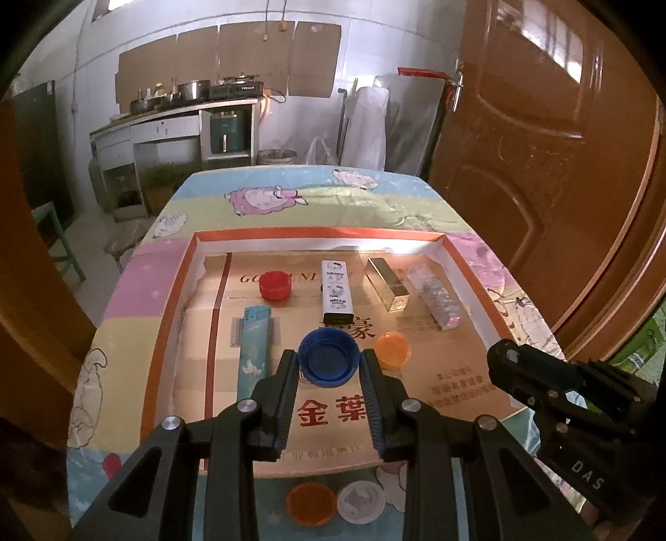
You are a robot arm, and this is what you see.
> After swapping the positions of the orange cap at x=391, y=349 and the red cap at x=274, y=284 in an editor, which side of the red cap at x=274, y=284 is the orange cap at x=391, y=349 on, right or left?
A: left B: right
A: left
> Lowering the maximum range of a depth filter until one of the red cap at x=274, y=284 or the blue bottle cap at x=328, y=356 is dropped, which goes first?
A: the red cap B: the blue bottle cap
A: the red cap
